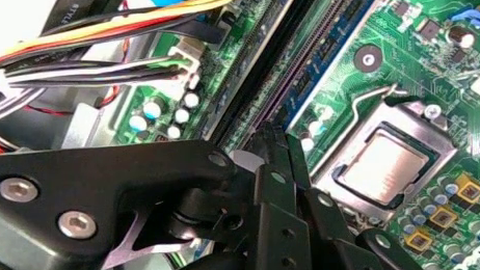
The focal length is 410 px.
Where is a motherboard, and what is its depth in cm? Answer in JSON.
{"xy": [427, 99], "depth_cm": 18.2}
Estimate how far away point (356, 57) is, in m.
0.173
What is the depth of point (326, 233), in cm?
11.5
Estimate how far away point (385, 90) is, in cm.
17.9
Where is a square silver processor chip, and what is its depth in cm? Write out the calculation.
Location: (388, 164)
Edge pixels: (364, 195), (405, 143)
Size in pixels = √((405 − 364)² + (195 − 143)²) = 66 px
True size ≈ 3.2 cm
Depth = focal length × true size ÷ size in pixels = 410 × 3.2 ÷ 66 = 19.9 cm
